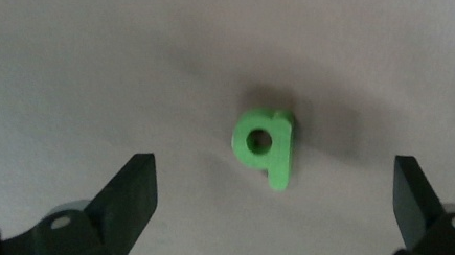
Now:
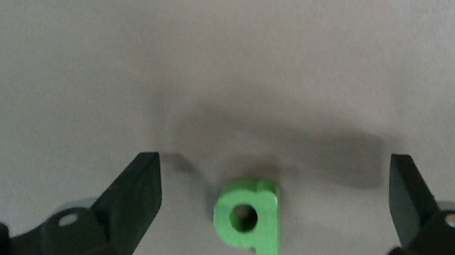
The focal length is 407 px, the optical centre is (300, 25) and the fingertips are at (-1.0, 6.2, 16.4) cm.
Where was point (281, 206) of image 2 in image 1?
[294, 135]
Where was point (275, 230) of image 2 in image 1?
[287, 156]
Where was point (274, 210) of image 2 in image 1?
[288, 138]
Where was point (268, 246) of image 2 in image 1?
[280, 170]
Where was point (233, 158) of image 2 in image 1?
[253, 87]
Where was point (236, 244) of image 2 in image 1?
[251, 165]
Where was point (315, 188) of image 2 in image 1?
[327, 127]
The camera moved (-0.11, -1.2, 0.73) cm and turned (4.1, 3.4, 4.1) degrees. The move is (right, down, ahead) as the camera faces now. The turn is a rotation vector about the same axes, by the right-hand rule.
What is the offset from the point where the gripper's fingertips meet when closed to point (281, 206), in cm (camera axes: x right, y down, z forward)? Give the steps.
Match in image 1: (294, 135)
Lens distortion: small
Corrected for the turn = (294, 135) rotated by (-4.1, -3.4, -4.1) degrees = (279, 168)
Shift in y = 168 - 206 = -38 px
Pixels from centre = 168 - 25 = 143 px
Depth = (focal length × move down - pixels from centre × move ahead) / shift = (407 × (-1.2) - 143 × 0.73) / (-38) = (-488.4 - 104.39) / (-38) = -592.79 / (-38) = 15.6 cm
Right of the camera = (x - centre x) × depth / focal length = (281 - 300) × 15.6 / 407 = -0.7 cm
Down from the camera = (y - centre y) × depth / focal length = (206 - 25) × 15.6 / 407 = 6.9 cm
Offset = (right, down, depth) - fingertips = (-0.7, 6.9, 15.6) - (-1.0, 6.2, 16.4) = (0.3, 0.7, -0.8) cm
Would the fingertips close on that exact spot? yes
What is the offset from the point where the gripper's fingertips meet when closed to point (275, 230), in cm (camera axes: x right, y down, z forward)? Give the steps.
Match in image 1: (287, 156)
Lens distortion: small
Corrected for the turn = (287, 156) rotated by (-4.1, -3.4, -4.1) degrees = (273, 191)
Shift in y = 191 - 230 = -39 px
Pixels from centre = 191 - 25 = 166 px
Depth = (focal length × move down - pixels from centre × move ahead) / shift = (407 × (-1.2) - 166 × 0.73) / (-39) = (-488.4 - 121.18) / (-39) = -609.58 / (-39) = 15.6 cm
Right of the camera = (x - centre x) × depth / focal length = (275 - 300) × 15.6 / 407 = -1.0 cm
Down from the camera = (y - centre y) × depth / focal length = (230 - 25) × 15.6 / 407 = 7.9 cm
Offset = (right, down, depth) - fingertips = (-1.0, 7.9, 15.6) - (-1.0, 6.2, 16.4) = (0.0, 1.7, -0.8) cm
Would the fingertips close on that exact spot? maybe
